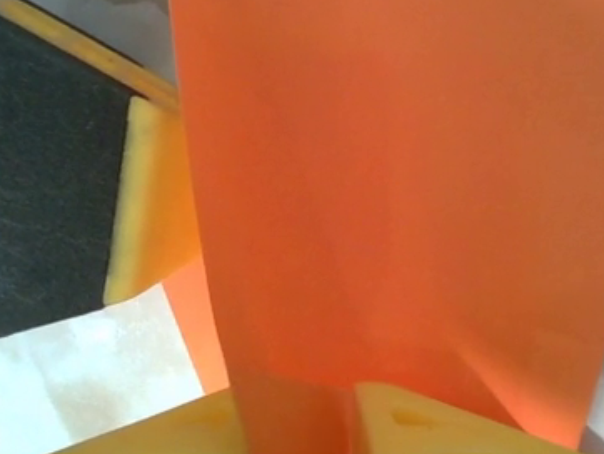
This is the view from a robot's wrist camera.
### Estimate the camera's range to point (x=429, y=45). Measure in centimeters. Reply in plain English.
Depth: 11.2 centimeters.

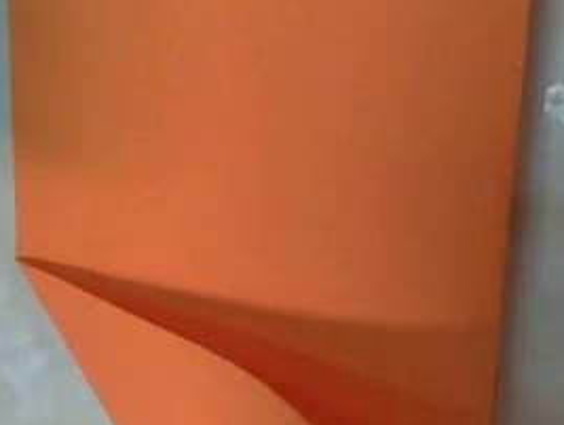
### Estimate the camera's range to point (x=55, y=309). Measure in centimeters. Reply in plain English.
Depth: 15.5 centimeters.

